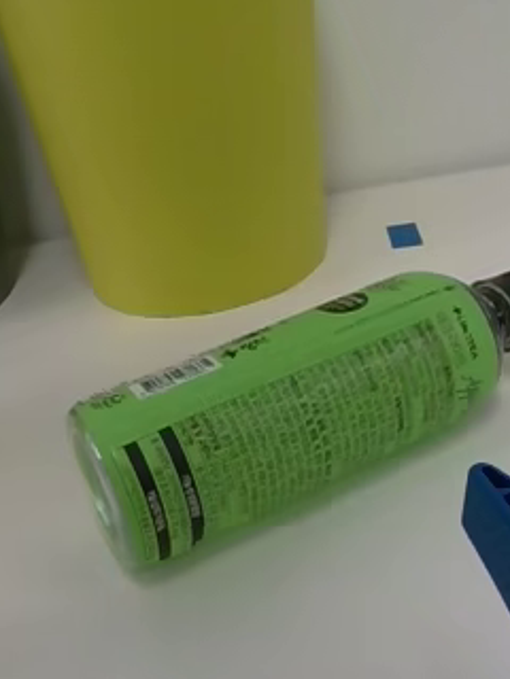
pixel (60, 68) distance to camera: 41.9cm
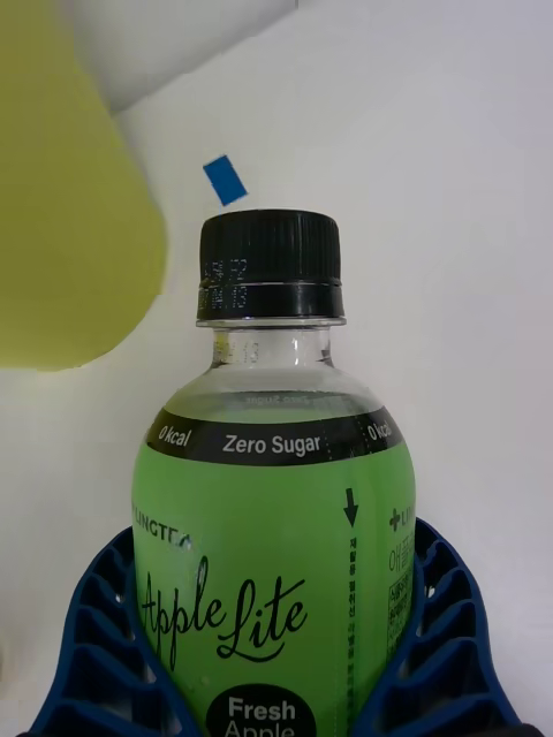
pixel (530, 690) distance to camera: 22.3cm
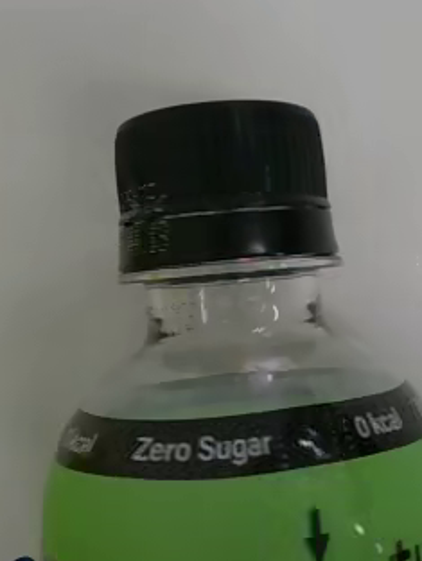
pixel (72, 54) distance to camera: 14.7cm
